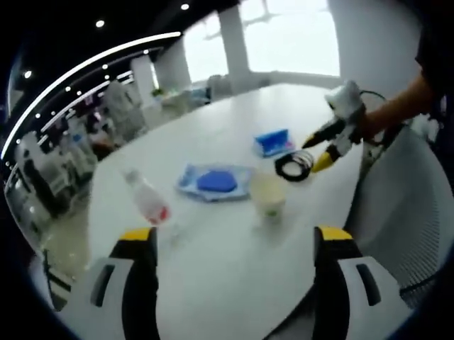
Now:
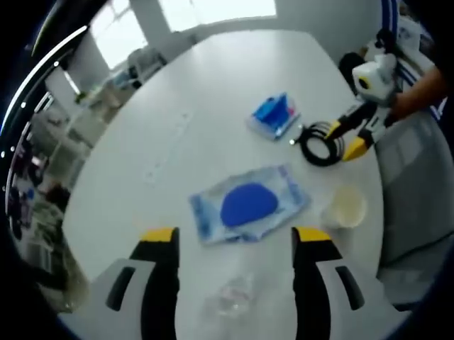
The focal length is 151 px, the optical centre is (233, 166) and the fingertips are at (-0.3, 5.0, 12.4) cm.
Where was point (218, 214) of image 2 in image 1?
[197, 178]
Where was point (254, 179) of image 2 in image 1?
[231, 170]
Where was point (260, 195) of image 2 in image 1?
[228, 179]
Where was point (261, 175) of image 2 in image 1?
[236, 169]
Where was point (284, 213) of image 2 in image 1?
[232, 193]
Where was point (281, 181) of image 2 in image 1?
[245, 177]
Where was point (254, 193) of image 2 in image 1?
[225, 177]
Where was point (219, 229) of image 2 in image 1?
[191, 186]
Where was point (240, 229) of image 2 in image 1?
[202, 191]
